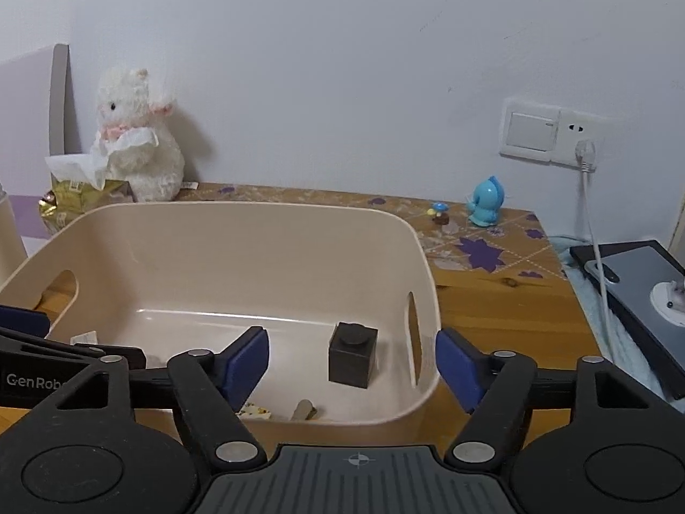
> What's the dark cube at 353,341's width? I need it in m. Number only.
0.034
> Estimate the distance that separates the wall socket at 538,132 and the dark cube at 353,341. I need it in m. Number only.
0.449
> Order the wall socket at 538,132 and the dark cube at 353,341 by distance to the camera: which is closest?
dark cube
